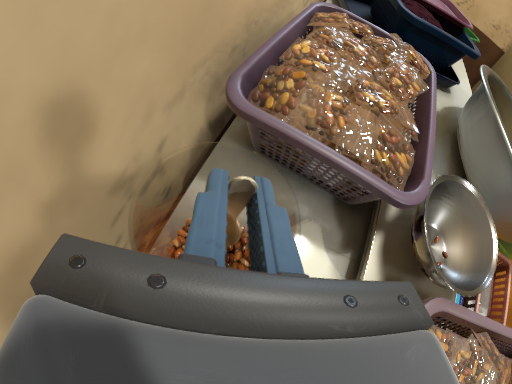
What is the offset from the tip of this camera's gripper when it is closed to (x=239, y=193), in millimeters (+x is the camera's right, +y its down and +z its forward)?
(2, 3, -9)

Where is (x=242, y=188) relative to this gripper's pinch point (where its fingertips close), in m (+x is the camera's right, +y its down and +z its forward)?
(0.004, 0.001, -0.017)

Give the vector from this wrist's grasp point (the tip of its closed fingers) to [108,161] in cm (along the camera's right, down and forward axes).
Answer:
(-9.8, -2.0, 2.0)

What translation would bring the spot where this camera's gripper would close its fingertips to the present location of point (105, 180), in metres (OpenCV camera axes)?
(-0.105, -0.006, 0.026)

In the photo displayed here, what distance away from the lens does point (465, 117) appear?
38.1cm

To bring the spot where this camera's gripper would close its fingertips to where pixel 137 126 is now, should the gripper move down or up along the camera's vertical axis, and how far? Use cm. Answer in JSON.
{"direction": "up", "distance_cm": 4.9}

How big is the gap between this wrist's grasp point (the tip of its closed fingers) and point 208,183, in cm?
2.7

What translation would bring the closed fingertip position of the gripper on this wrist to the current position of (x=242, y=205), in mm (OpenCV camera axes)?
(3, 11, 4)

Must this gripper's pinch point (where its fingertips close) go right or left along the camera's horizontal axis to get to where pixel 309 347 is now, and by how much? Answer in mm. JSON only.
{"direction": "right", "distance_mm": 22}

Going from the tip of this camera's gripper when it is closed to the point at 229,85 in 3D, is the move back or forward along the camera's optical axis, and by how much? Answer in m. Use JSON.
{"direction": "forward", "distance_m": 0.098}

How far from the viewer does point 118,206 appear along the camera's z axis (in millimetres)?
215

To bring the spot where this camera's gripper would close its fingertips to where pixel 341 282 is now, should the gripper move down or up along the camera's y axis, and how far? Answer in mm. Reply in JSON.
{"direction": "down", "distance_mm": 29}

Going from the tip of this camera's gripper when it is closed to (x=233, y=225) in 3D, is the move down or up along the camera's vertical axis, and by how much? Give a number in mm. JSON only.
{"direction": "down", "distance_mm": 33}

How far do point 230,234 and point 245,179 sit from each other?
0.144 m

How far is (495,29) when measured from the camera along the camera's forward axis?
3.575ft

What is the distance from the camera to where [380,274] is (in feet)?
0.897

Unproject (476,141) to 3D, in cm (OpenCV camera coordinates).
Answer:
(38.6, -8.8, 34.1)

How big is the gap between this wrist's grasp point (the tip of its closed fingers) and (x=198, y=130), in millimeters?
197
